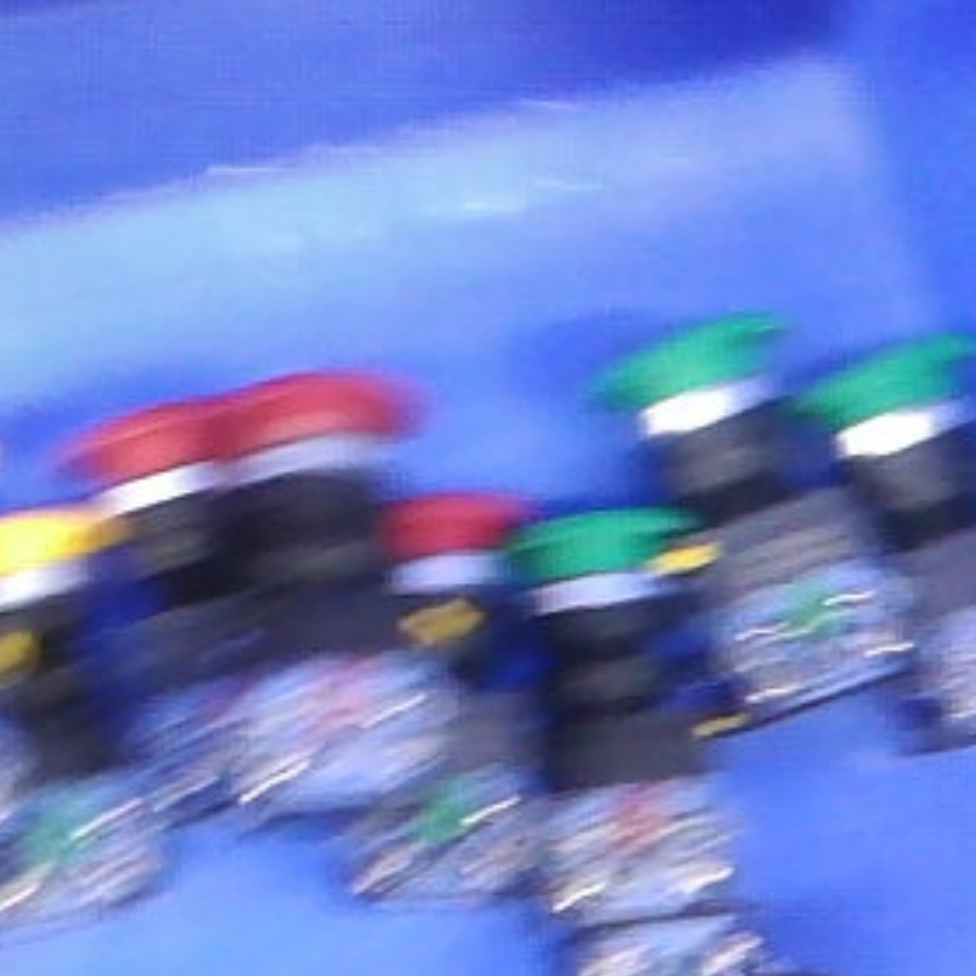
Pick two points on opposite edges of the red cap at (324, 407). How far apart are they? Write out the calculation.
Real size ≈ 3.3 cm
Edge pixels: (222, 421), (410, 396)
Apparent size = √((410 − 222)² + (421 − 396)²) = 190 px
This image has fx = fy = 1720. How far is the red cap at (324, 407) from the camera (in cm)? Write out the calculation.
Distance from the camera = focal length × real size / apparent size = 1720 × 3.3 / 190 = 29.9 cm
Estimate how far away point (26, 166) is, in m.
0.358
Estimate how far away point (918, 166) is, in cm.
36.3
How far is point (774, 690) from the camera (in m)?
0.327
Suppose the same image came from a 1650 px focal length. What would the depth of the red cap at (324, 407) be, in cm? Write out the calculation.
Distance from the camera = focal length × real size / apparent size = 1650 × 3.3 / 190 = 28.7 cm
